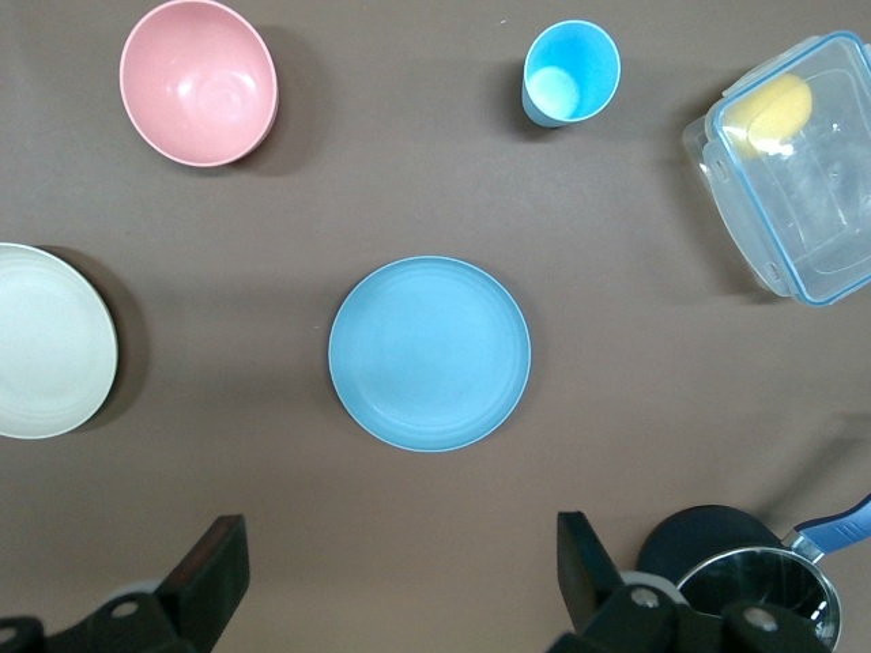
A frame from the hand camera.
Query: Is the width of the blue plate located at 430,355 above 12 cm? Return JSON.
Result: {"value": true}
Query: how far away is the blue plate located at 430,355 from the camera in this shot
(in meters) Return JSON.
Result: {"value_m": 0.539}
